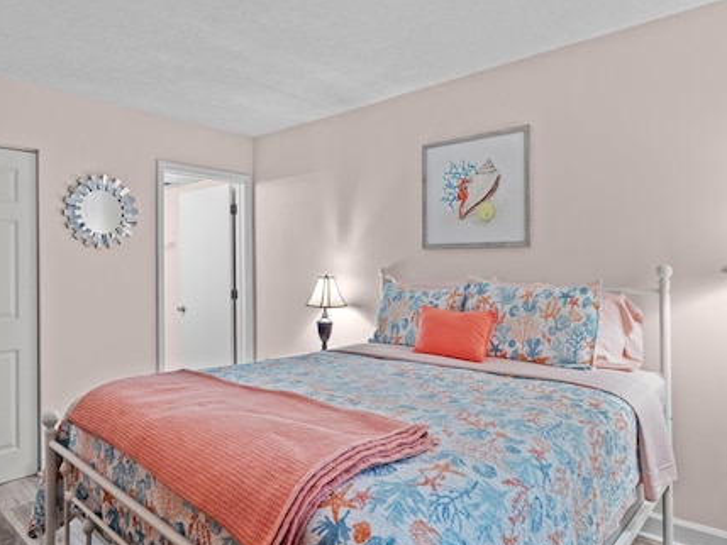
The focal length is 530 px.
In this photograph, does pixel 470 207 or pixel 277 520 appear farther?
pixel 470 207

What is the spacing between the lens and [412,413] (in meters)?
1.67

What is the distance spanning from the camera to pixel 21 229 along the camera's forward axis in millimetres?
2972

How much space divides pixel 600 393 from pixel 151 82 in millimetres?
2841

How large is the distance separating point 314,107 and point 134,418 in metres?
2.70

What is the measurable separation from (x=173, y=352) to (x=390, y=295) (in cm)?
272

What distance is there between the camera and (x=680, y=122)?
255 cm

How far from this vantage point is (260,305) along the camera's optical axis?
437cm

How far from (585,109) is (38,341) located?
3.36 m

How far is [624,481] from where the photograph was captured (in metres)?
1.90

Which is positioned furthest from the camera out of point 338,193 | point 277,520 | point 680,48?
point 338,193

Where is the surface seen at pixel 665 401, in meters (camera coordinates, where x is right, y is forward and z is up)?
(1.33, 2.53, -0.58)

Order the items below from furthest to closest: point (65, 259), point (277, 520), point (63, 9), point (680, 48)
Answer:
point (65, 259)
point (680, 48)
point (63, 9)
point (277, 520)

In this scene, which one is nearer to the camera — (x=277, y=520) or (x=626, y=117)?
(x=277, y=520)

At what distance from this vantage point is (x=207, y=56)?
275cm

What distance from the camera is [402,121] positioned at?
138 inches

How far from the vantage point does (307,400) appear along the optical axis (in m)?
1.72

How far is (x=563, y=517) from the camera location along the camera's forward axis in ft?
4.63

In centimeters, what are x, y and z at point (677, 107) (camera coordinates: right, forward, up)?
(140, 256, 75)

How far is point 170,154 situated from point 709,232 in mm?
3271

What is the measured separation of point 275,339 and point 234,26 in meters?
2.50

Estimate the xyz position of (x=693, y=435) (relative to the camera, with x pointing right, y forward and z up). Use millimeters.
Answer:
(1465, 2567, -732)

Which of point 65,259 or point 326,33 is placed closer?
point 326,33
